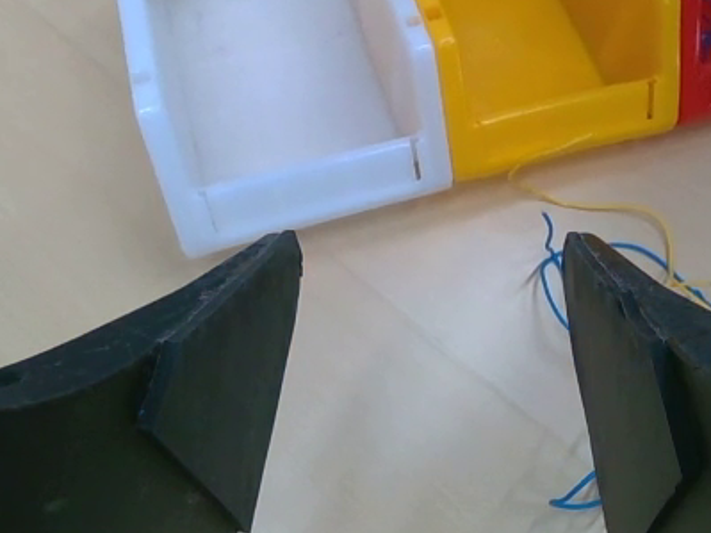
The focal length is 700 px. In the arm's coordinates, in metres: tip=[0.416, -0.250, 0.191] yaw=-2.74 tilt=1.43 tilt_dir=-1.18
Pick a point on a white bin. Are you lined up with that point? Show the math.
White bin: pixel (280, 50)
Where the gripper would land if lowered straight down: (407, 414)
Error right in the image ≈ -0.076 m
Error up in the image ≈ 0.185 m
Image right, in the arm's axes = (cos(yaw), sin(yaw)) = (cos(-2.74), sin(-2.74)) = (-0.920, -0.391)
Image up, in the arm's axes = (-sin(yaw), cos(yaw)) = (0.391, -0.920)
Move = error right × image right + error up × image up = -0.076 × (-0.920, -0.391) + 0.185 × (0.391, -0.920) = (0.142, -0.140) m
Goal = tip + move = (0.416, -0.250) + (0.142, -0.140) = (0.558, -0.390) m
Distance to move = √(0.142² + (-0.140)²) = 0.199 m
Lined up (within 0.02 m)? 0.199 ≥ 0.02, so no
